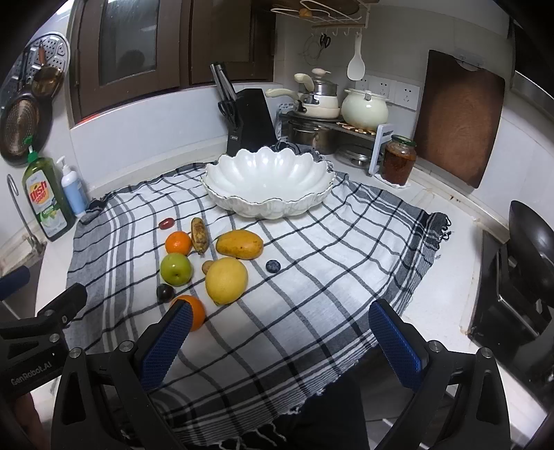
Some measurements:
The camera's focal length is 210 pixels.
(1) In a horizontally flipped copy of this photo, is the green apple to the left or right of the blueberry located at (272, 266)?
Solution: Right.
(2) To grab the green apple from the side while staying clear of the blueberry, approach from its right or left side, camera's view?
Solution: Left.
